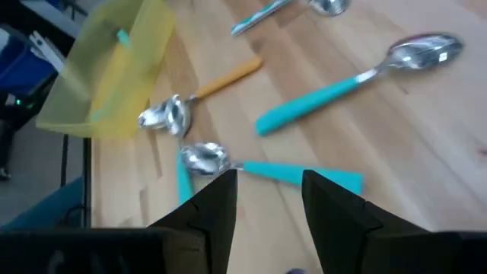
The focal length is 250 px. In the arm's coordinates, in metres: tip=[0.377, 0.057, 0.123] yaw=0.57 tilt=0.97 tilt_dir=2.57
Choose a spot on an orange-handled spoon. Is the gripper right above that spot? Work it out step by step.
Orange-handled spoon: pixel (198, 95)
Going straight down, the gripper lands at: (335, 219)
Error right in the image ≈ -0.147 m
Error up in the image ≈ 0.169 m
Image right, in the arm's axes = (cos(yaw), sin(yaw)) = (cos(0.57), sin(0.57)) = (0.842, 0.540)
Image up, in the arm's axes = (-sin(yaw), cos(yaw)) = (-0.540, 0.842)
Move = error right × image right + error up × image up = -0.147 × (0.842, 0.540) + 0.169 × (-0.540, 0.842) = (-0.215, 0.063) m
Goal = tip + move = (0.377, 0.057) + (-0.215, 0.063) = (0.162, 0.120) m
Distance to move = √((-0.215)² + 0.063²) = 0.224 m
Lined up (within 0.02 m)? 0.224 ≥ 0.02, so no
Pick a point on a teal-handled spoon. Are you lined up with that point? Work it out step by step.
Teal-handled spoon: pixel (266, 167)
Going straight down, the gripper lands at: (335, 219)
Error right in the image ≈ -0.053 m
Error up in the image ≈ 0.051 m
Image right, in the arm's axes = (cos(yaw), sin(yaw)) = (cos(0.57), sin(0.57)) = (0.842, 0.540)
Image up, in the arm's axes = (-sin(yaw), cos(yaw)) = (-0.540, 0.842)
Move = error right × image right + error up × image up = -0.053 × (0.842, 0.540) + 0.051 × (-0.540, 0.842) = (-0.072, 0.014) m
Goal = tip + move = (0.377, 0.057) + (-0.072, 0.014) = (0.305, 0.071) m
Distance to move = √((-0.072)² + 0.014²) = 0.073 m
Lined up (within 0.02 m)? 0.073 ≥ 0.02, so no
